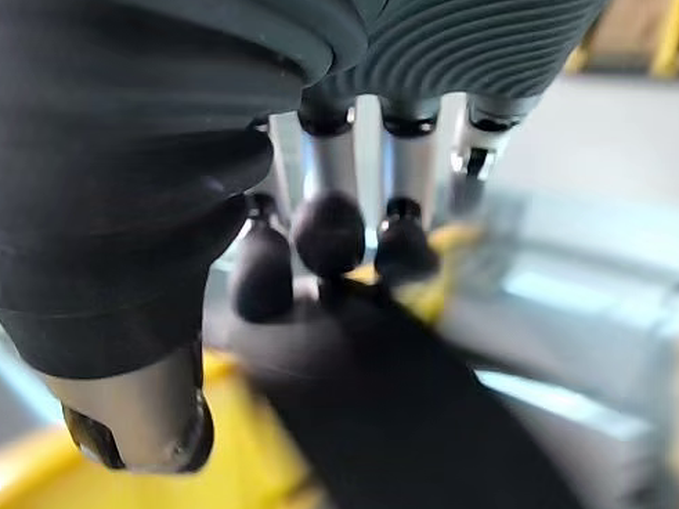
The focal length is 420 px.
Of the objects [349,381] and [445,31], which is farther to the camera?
[349,381]

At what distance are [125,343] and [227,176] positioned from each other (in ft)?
0.110

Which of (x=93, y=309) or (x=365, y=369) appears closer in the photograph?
(x=93, y=309)

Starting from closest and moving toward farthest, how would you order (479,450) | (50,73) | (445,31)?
(50,73) → (445,31) → (479,450)

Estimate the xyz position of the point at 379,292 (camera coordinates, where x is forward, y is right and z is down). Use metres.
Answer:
(0.173, 0.017, 0.016)

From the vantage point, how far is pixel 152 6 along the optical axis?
4.4 cm

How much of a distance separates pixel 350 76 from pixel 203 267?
5.6 centimetres

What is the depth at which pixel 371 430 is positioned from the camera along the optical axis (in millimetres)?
132

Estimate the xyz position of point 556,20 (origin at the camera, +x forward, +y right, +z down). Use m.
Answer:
(0.077, 0.040, -0.043)

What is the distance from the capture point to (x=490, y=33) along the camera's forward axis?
0.252ft

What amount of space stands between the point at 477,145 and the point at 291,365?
9.9cm

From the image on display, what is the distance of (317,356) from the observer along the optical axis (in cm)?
15.2

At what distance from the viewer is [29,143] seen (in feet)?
0.151

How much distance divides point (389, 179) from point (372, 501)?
10.3 cm

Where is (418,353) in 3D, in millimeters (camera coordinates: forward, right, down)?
(155, 29, 37)

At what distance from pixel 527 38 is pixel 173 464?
115mm

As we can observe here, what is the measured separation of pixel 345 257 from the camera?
0.140 meters

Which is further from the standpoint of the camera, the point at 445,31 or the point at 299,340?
the point at 299,340

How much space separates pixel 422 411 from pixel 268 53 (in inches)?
4.61

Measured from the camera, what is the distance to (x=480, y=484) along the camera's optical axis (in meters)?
0.119

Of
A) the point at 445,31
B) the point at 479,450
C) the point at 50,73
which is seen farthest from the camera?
the point at 479,450

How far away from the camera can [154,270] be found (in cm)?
6.5

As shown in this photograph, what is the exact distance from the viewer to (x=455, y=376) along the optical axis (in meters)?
0.148
